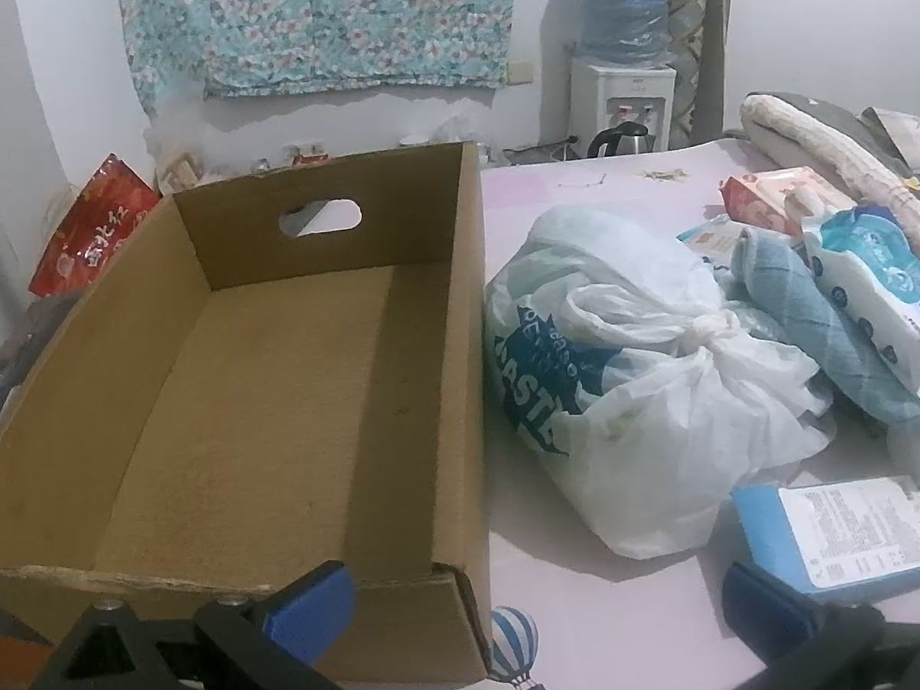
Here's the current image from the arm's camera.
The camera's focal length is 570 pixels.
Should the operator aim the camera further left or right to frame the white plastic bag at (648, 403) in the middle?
right

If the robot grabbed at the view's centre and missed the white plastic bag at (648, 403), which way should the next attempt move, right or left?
right

